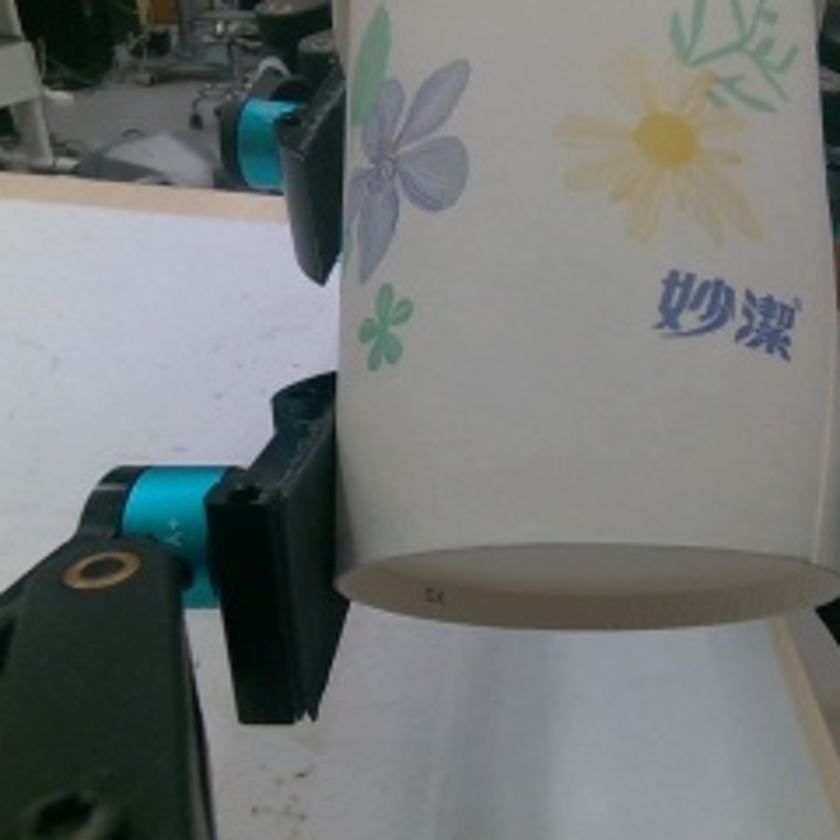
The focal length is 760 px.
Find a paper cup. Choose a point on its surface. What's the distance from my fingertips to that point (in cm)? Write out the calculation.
Where the fingertips would meet: pixel (569, 469), depth ~ 11.4 cm
Paper cup: pixel (593, 456), depth ~ 6.1 cm
Ahead = object depth - fingertip depth = 6.1 - 11.4 = -5.3 cm
Right of the fingertips ~ -0.3 cm
Down from the fingertips ~ -0.4 cm
Distance = sqrt(ahead**2 + right**2 + down**2) = sqrt((-5.3)**2 + (-0.3)**2 + (-0.4)**2) = 5.3 cm
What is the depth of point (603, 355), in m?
0.06
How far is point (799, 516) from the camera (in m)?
0.07
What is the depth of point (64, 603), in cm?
6.1
